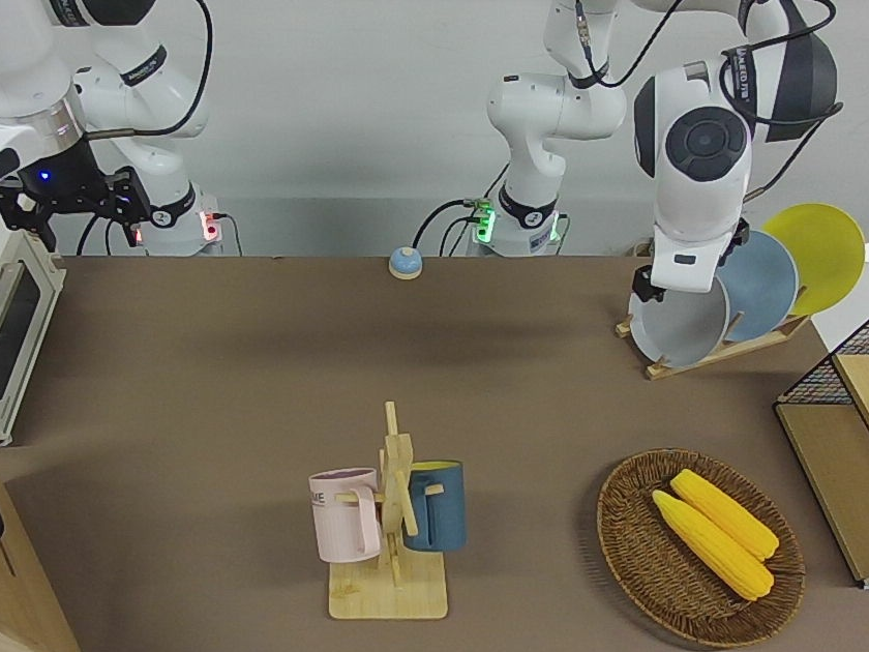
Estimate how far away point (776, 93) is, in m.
0.623
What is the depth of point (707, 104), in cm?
60.9
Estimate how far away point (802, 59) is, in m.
0.611
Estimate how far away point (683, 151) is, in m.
0.608
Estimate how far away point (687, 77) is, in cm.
65.4
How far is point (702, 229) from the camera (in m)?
0.687
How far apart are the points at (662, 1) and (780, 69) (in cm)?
21.3
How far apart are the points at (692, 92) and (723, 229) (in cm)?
15.0
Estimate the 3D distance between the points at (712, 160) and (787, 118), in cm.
11.5
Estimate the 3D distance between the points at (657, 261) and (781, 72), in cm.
21.2
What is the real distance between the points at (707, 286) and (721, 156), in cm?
16.8
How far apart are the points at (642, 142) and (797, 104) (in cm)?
13.9
